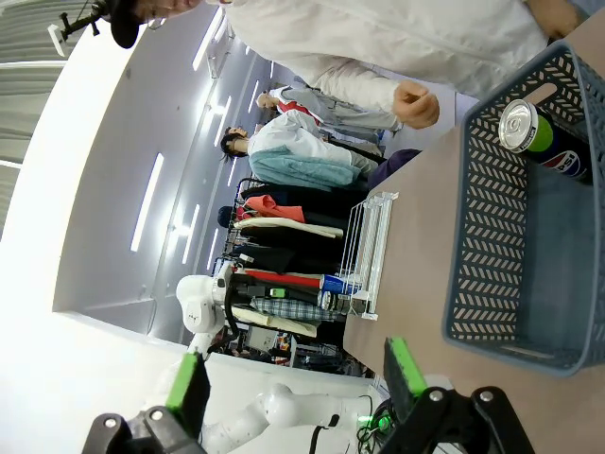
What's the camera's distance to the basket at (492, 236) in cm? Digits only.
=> 41
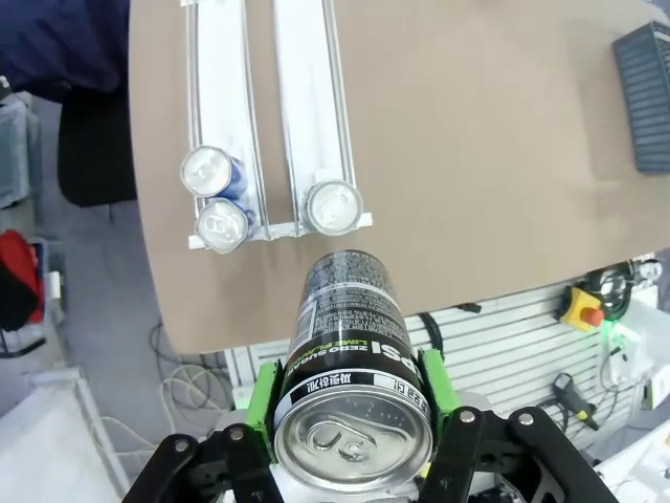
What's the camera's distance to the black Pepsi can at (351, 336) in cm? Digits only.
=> 13
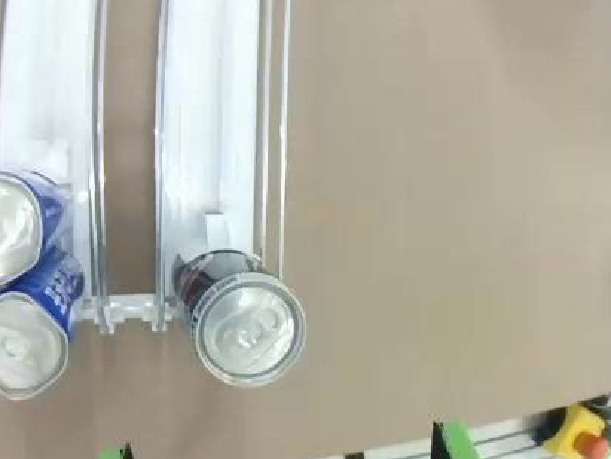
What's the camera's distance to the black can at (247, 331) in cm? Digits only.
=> 25
